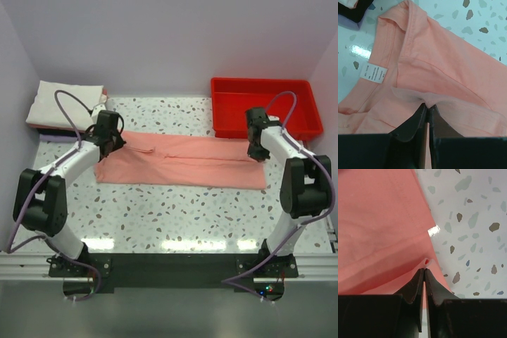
Aligning the TCP with the white neck label located at column 373, row 73 requires a shift to the left.
Projected onto the approach axis, the distance from the fingertips to the white neck label located at column 373, row 73 comes to 3.0 inches.
